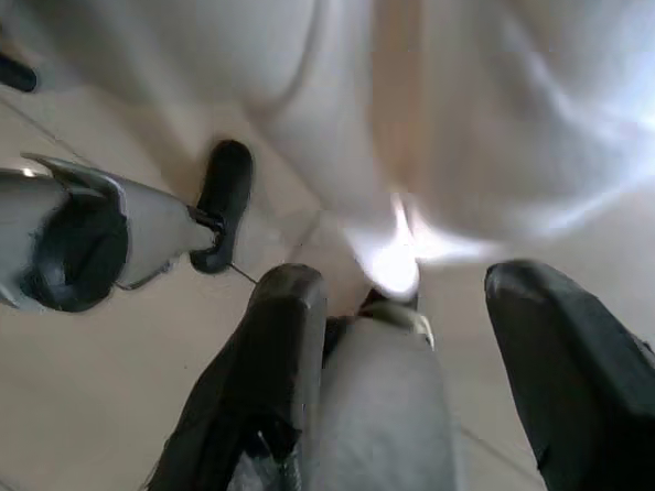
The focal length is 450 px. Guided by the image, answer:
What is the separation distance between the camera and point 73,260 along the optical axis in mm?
291

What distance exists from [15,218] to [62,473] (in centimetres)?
82.3

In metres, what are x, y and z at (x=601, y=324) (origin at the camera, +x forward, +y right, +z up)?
(0.070, 0.044, -0.013)

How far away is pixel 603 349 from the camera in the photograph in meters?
0.064

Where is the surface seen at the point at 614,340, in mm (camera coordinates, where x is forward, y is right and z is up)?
(66, 44, -14)

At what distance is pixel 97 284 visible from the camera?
312 mm

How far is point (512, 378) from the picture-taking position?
90mm

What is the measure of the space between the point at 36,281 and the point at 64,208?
4.8cm

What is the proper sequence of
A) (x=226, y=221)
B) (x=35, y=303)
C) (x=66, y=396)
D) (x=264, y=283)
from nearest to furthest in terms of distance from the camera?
(x=264, y=283) → (x=35, y=303) → (x=226, y=221) → (x=66, y=396)

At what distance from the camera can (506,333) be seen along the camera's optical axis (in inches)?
3.62

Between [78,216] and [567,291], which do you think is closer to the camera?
[567,291]

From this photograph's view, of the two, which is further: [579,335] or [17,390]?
[17,390]

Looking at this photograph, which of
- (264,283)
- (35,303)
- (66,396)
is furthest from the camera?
(66,396)

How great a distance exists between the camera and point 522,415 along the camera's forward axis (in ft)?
0.281

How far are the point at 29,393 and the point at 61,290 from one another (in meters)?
0.737

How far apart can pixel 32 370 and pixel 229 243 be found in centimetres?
51.0

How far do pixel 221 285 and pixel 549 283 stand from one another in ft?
2.072

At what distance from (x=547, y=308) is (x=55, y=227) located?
0.293 meters

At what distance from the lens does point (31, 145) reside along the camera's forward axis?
0.704 m

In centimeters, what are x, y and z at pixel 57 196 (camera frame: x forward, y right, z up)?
(29.0, -17.4, 3.2)

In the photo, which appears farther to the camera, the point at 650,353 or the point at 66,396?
the point at 66,396

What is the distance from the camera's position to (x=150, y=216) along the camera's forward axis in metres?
0.383

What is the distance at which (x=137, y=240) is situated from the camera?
36.2 cm
